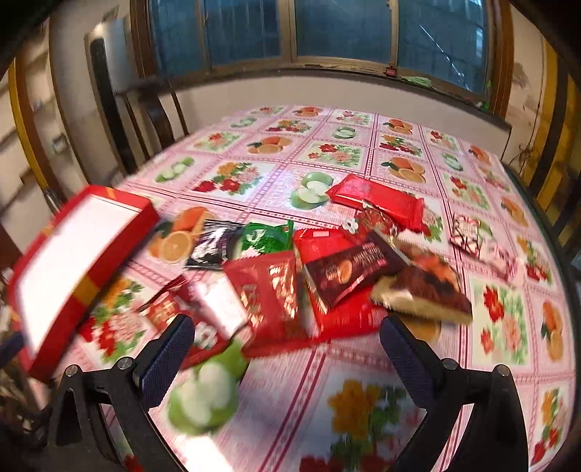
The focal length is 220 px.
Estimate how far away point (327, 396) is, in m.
0.126
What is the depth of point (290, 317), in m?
0.158
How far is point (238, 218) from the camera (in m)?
0.246
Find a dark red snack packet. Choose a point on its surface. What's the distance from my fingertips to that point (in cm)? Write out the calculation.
Where the fingertips would meet: at (289, 312), depth ~ 12.9 cm
Dark red snack packet: at (263, 281), depth ~ 16.9 cm
Forward = object depth - fingertip depth = 16.9 - 12.9 = 4.0 cm
Right of the fingertips ~ -1.9 cm
Down from the fingertips ~ -1.4 cm
Total distance = sqrt(forward**2 + right**2 + down**2) = sqrt(4.0**2 + (-1.9)**2 + (-1.4)**2) = 4.6 cm
